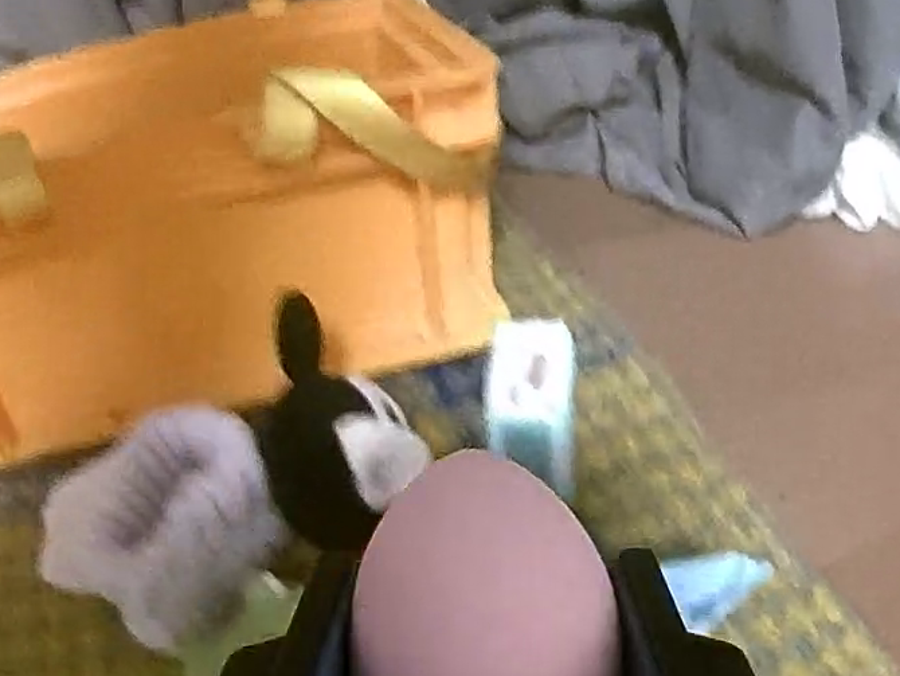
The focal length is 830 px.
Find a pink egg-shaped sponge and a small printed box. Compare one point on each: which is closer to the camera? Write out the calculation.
Pink egg-shaped sponge: pixel (484, 613), depth ≈ 9.7 cm
Small printed box: pixel (531, 398), depth ≈ 26.4 cm
Comparison: 9.7 < 26.4
Answer: pink egg-shaped sponge
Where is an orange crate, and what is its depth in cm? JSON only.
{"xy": [202, 264], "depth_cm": 33.1}
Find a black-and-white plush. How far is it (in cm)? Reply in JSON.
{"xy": [336, 452], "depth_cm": 26.3}
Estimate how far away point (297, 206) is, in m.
0.33
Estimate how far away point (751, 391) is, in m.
0.38
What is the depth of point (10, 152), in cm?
26.8
